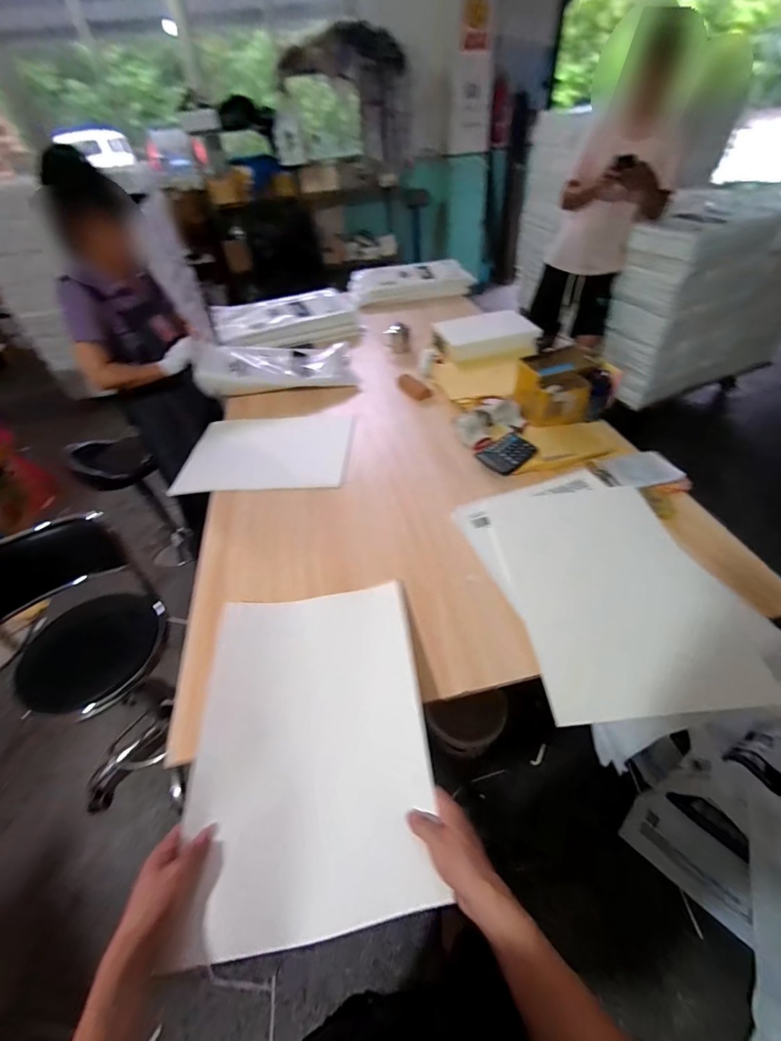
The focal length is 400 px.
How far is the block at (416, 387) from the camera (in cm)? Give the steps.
Opposite edges: (398, 376), (428, 398)
Real span ~ 13.5 cm
Span in the image = sqrt((428 - 398)**2 + (398 - 376)**2) = 37 px
Distance = focal length * real span / span in the image = 400 * 13.5 / 37 = 145.9 cm
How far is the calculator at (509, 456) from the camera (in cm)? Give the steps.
Opposite edges: (487, 468), (522, 436)
Real span ~ 13.5 cm
Span in the image = sqrt((522 - 487)**2 + (468 - 436)**2) = 47 px
Distance = focal length * real span / span in the image = 400 * 13.5 / 47 = 114.9 cm
